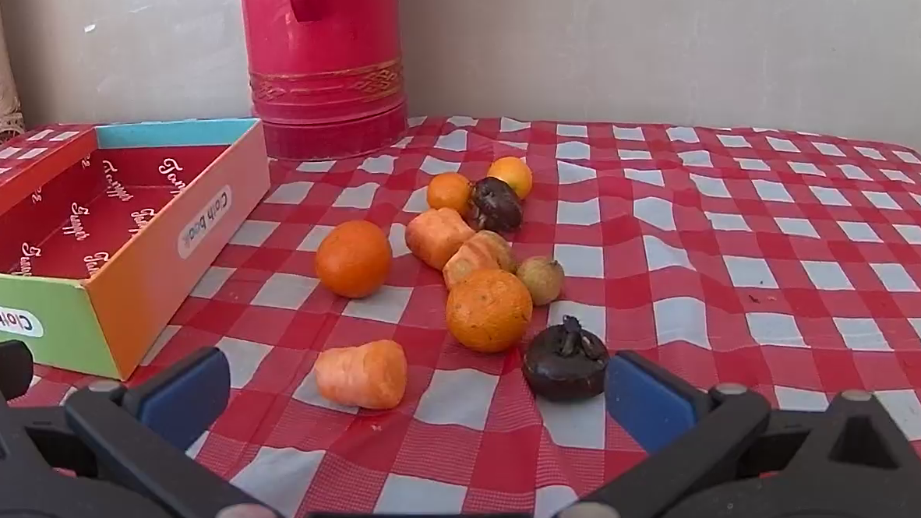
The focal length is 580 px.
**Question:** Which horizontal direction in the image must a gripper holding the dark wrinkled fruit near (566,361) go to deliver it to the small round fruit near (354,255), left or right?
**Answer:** left

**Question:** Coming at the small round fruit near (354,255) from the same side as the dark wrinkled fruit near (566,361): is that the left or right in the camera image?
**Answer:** right

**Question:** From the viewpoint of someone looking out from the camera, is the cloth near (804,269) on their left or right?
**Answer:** right

